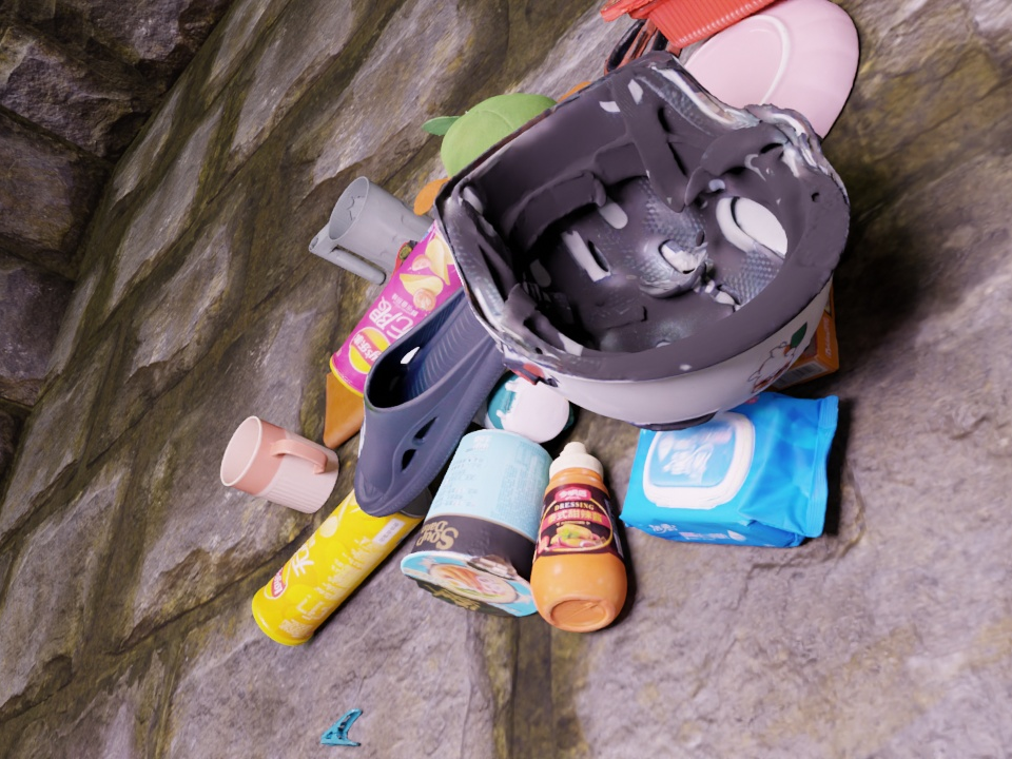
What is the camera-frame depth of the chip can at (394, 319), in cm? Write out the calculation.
Opposite edges: (449, 251), (341, 381)
Real size across the view ~ 17.1 cm
Apparent size = sqrt((449 - 341)**2 + (381 - 251)**2) = 169 px
Focal length ~ 970 px
Distance from the camera = focal length * real size / apparent size = 970 * 17.1 / 169 = 98.1 cm
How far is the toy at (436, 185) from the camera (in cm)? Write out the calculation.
Opposite edges: (416, 214), (584, 81)
Real size across the view ~ 21.9 cm
Apparent size = sqrt((584 - 416)**2 + (214 - 81)**2) = 214 px
Distance from the camera = focal length * real size / apparent size = 970 * 21.9 / 214 = 99.3 cm
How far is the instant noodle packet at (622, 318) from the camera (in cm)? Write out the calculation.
Opposite edges: (548, 308), (692, 312)
Real size across the view ~ 11.5 cm
Apparent size = sqrt((692 - 548)**2 + (312 - 308)**2) = 144 px
Distance from the camera = focal length * real size / apparent size = 970 * 11.5 / 144 = 77.5 cm
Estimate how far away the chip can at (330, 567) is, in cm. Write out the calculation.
Opposite edges: (427, 489), (278, 643)
Real size across the view ~ 20.8 cm
Apparent size = sqrt((427 - 278)**2 + (643 - 489)**2) = 214 px
Distance from the camera = focal length * real size / apparent size = 970 * 20.8 / 214 = 94.3 cm
